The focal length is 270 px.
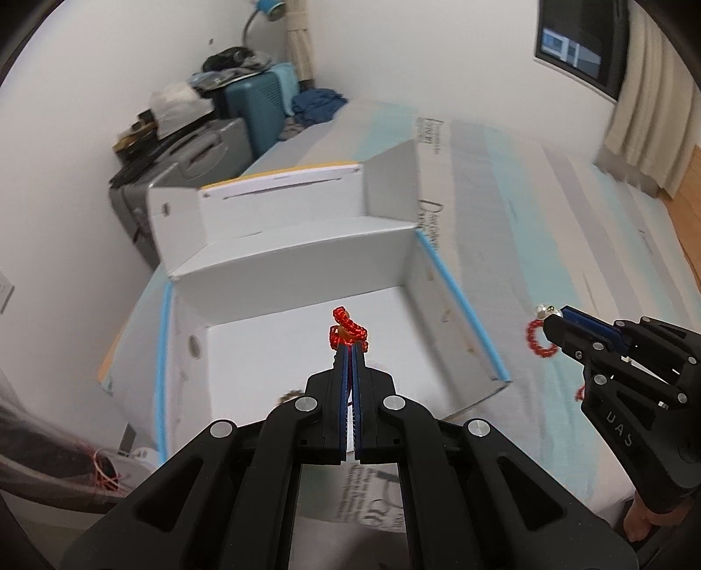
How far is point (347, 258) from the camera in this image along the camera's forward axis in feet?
1.170

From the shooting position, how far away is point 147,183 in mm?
473

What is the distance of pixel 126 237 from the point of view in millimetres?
639

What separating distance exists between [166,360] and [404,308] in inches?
13.09

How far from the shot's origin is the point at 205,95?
620 millimetres

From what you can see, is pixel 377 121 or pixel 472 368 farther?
pixel 377 121

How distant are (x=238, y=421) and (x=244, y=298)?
0.553ft

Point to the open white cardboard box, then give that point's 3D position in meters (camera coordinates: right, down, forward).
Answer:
(460, 307), at (0.124, 0.021, 0.278)

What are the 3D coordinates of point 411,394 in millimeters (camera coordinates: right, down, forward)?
(82, 138, 324)

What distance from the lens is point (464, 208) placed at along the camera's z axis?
0.591m

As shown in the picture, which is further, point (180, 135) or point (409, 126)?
point (409, 126)

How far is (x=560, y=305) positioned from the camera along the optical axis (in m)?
0.405

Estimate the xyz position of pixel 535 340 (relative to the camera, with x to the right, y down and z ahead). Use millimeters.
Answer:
(306, 86, 359)

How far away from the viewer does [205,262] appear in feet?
0.994

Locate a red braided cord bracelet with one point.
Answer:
(348, 333)

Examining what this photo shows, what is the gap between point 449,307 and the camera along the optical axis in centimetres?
30.5

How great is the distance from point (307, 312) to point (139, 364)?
0.315 metres

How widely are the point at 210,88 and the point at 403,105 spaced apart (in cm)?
78.6

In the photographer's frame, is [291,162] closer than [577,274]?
No

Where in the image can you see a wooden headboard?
(692, 184)
